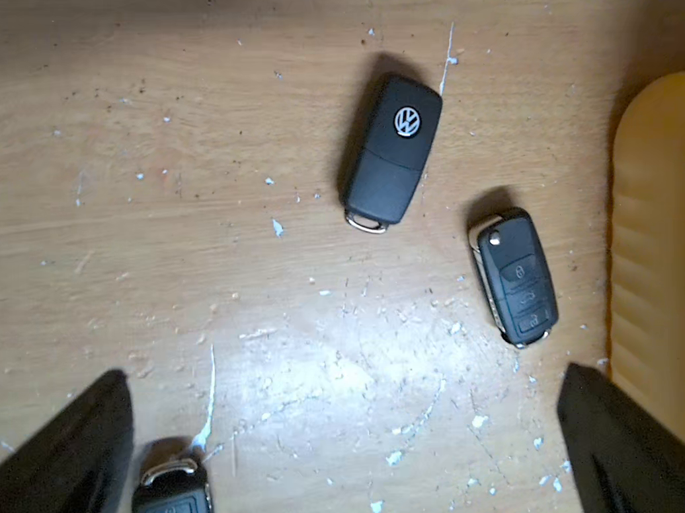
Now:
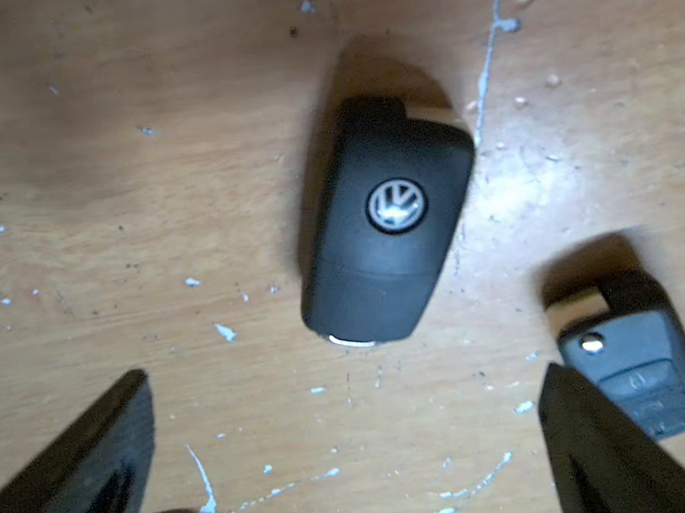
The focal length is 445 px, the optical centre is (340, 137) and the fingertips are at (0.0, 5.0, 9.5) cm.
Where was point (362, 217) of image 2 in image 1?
[391, 124]
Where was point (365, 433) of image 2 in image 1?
[349, 345]
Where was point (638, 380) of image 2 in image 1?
[520, 271]
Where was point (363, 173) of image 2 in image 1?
[396, 98]
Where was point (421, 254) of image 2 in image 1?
[415, 155]
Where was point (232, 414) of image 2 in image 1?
[258, 311]
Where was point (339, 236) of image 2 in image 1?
[378, 134]
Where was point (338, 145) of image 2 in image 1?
[382, 88]
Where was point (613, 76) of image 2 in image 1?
[495, 95]
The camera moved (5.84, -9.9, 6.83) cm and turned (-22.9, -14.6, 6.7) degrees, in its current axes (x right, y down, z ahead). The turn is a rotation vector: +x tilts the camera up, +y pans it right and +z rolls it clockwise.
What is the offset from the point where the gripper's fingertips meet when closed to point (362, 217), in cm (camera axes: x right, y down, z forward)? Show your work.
Same point in image 1: (391, 124)
Lens distortion: small
With the camera's turn undone = (391, 124) rotated by (22.9, 14.6, -6.7) degrees = (512, -90)
Parallax in y = -90 - 217 = -307 px
Pixels from centre = -90 - 137 = -227 px
Depth = (focal length * move down - pixels from centre * move ahead) / parallax = (445 * (-9.9) - (-227) * 6.83) / (-307) = (-4405.5 - (-1550.41)) / (-307) = -2855.09 / (-307) = 9.3 cm
Right of the camera = (x - centre x) * depth / focal length = (362 - 340) * 9.3 / 445 = 0.5 cm
Down from the camera = (y - centre y) * depth / focal length = (217 - 137) * 9.3 / 445 = 1.7 cm
From the fingertips = (right, down, depth) - fingertips = (0.5, 1.7, 9.3) - (0.0, 5.0, 9.5) = (0.5, -3.3, -0.2) cm
If I closed now, would that point be between the fingertips? no
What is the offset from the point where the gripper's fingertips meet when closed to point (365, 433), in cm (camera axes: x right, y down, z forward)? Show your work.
Same point in image 1: (349, 345)
Lens distortion: small
With the camera's turn undone = (349, 345) rotated by (22.9, 14.6, -6.7) degrees = (474, 149)
Parallax in y = 149 - 433 = -284 px
Pixels from centre = 149 - 137 = 12 px
Depth = (focal length * move down - pixels from centre * move ahead) / parallax = (445 * (-9.9) - 12 * 6.83) / (-284) = (-4405.5 - 81.96) / (-284) = -4487.46 / (-284) = 15.8 cm
Right of the camera ~ 0.9 cm
Down from the camera ~ 9.9 cm
From the fingertips = (right, down, depth) - fingertips = (0.9, 9.9, 15.8) - (0.0, 5.0, 9.5) = (0.9, 4.9, 6.3) cm
If I closed now, would that point be between the fingertips? no
